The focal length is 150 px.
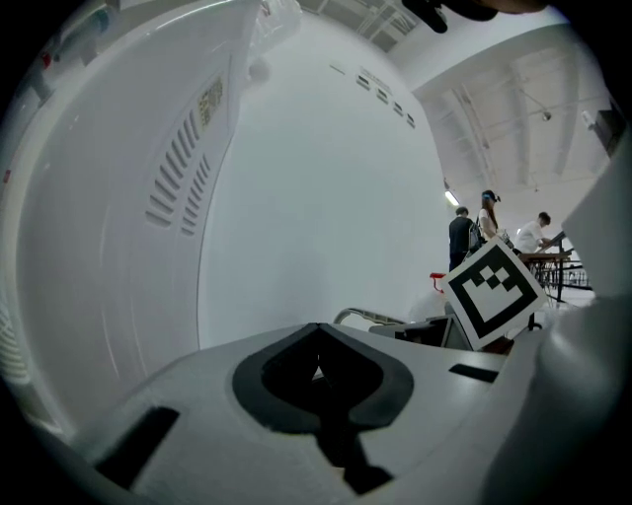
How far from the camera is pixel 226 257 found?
27.1 cm

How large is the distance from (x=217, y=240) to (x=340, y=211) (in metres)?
0.303

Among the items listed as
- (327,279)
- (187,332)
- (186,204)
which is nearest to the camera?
(186,204)

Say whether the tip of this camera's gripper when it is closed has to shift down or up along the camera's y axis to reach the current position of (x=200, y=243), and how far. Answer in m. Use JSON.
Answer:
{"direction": "up", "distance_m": 0.070}

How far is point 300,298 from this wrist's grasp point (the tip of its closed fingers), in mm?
240

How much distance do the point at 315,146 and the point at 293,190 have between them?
0.160 meters

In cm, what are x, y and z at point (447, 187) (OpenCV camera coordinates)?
(376.5, -184.8, 328.1)

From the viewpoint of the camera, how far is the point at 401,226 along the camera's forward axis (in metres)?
0.523

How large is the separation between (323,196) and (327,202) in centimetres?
1.8

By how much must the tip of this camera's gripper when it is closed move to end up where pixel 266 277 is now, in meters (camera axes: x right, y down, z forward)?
(-0.116, 0.002, 0.196)

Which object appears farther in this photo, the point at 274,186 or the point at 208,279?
the point at 274,186

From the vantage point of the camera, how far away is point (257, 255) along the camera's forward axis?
29.8 cm

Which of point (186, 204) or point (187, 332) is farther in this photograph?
point (187, 332)

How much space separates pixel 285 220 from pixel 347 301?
0.884 feet

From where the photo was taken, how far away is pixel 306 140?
0.353 meters

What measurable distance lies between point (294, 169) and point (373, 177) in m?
0.284

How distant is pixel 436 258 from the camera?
0.685 metres

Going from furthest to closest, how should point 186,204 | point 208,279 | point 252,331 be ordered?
point 252,331, point 208,279, point 186,204

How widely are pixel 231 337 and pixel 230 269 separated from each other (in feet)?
0.483

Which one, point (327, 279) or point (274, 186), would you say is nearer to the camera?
point (274, 186)

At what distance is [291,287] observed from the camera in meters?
0.330

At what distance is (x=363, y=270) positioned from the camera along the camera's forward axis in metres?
0.429

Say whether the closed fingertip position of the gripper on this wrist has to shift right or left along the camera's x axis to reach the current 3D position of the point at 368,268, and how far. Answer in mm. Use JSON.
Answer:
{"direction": "right", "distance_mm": 150}

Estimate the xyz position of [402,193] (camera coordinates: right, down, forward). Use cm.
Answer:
(34.9, -23.8, 53.8)

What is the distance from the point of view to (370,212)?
17.61 inches

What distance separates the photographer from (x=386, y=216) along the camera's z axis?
1.582 feet

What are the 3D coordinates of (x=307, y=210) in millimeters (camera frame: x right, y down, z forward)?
(-22, -100, 351)
